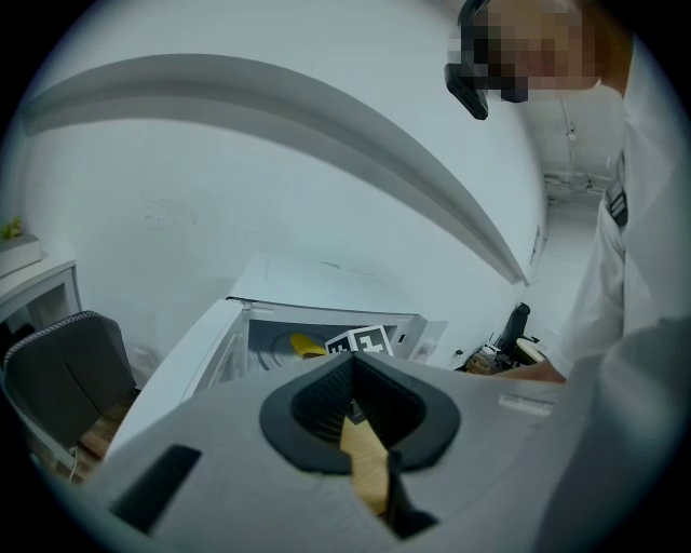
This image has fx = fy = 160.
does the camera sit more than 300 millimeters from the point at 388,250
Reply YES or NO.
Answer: YES
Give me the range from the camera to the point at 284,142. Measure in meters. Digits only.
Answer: 0.424
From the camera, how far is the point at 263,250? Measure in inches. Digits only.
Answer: 20.1
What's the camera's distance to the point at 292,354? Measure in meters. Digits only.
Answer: 0.390
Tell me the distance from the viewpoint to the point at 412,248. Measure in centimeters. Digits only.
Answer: 75.6
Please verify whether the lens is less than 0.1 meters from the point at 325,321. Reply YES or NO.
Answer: NO
